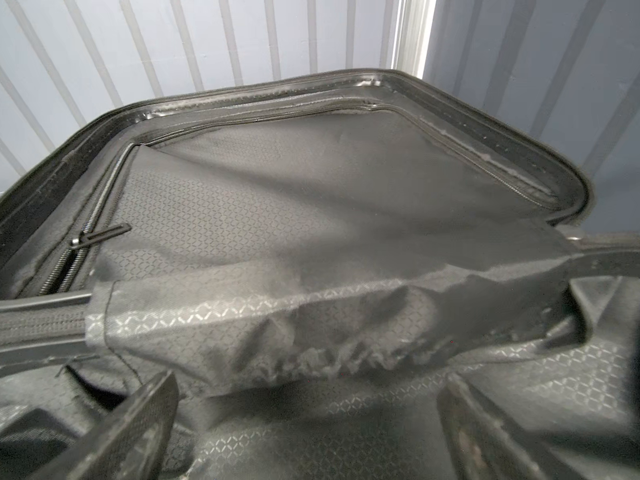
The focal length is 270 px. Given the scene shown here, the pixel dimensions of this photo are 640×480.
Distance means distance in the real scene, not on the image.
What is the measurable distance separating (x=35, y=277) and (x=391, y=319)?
191 mm

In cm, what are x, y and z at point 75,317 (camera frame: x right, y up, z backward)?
(-10.0, -3.0, -10.6)

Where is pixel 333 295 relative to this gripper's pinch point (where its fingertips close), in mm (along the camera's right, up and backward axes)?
(11, 26, -23)

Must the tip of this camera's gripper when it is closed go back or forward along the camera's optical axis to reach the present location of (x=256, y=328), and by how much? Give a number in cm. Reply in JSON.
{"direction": "forward", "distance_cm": 2.1}

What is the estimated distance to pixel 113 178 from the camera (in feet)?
0.732

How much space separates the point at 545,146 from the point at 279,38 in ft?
1.118

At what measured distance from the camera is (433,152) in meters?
0.252

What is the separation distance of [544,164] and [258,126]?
290 mm

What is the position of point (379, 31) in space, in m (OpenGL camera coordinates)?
(0.088, 0.290, -0.397)

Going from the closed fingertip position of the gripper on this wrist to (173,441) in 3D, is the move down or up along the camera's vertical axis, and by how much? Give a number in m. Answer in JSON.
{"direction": "down", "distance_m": 0.055}

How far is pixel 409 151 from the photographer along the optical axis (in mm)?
256

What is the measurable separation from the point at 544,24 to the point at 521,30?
0.075 ft

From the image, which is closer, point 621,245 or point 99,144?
point 621,245

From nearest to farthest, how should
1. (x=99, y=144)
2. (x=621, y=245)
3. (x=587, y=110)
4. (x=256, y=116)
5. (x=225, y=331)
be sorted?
(x=225, y=331), (x=621, y=245), (x=587, y=110), (x=99, y=144), (x=256, y=116)

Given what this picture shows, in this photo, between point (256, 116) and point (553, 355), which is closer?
point (553, 355)

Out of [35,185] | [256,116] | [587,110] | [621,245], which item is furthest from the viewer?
[256,116]

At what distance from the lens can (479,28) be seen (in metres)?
0.307

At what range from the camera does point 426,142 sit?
0.872 ft

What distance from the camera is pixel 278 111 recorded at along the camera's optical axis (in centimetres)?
35.4

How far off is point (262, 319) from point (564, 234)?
0.520ft

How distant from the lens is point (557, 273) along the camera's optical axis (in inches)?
5.24

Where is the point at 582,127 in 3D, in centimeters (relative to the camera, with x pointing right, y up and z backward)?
(21.8, 8.8, -23.1)

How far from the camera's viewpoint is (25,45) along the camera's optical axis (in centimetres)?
30.1

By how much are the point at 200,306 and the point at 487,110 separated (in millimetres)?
360

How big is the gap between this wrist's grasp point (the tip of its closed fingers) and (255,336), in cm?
3.4

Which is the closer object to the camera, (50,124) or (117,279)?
(117,279)

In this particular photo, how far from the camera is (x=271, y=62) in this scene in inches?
15.07
